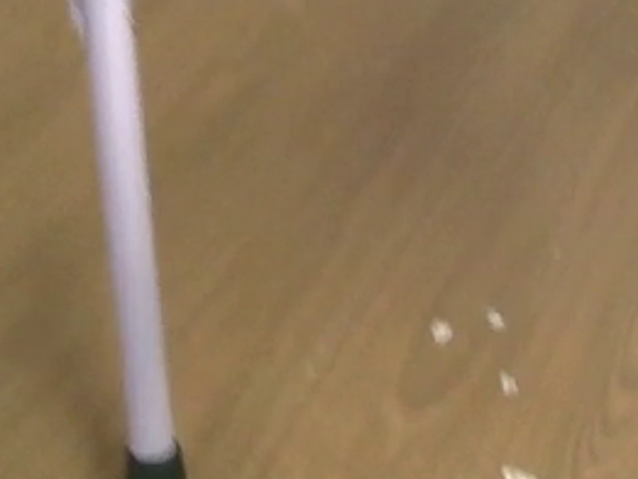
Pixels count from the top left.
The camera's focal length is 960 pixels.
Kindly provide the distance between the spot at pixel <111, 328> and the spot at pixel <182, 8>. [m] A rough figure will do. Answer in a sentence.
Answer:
distance from the spot at pixel <111, 328> to the spot at pixel <182, 8> is roughly 0.16 metres
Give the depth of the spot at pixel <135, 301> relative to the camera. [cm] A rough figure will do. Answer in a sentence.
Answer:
The camera is separated from the spot at pixel <135, 301> by 28 centimetres.
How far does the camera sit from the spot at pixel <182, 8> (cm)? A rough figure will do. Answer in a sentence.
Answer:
The camera is separated from the spot at pixel <182, 8> by 43 centimetres.
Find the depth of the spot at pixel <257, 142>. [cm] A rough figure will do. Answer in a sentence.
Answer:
From where the picture was taken, the spot at pixel <257, 142> is about 39 centimetres away.
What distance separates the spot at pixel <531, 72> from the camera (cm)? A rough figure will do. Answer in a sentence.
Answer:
The spot at pixel <531, 72> is at a depth of 43 centimetres.
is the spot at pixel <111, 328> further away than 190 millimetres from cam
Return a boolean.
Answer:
True
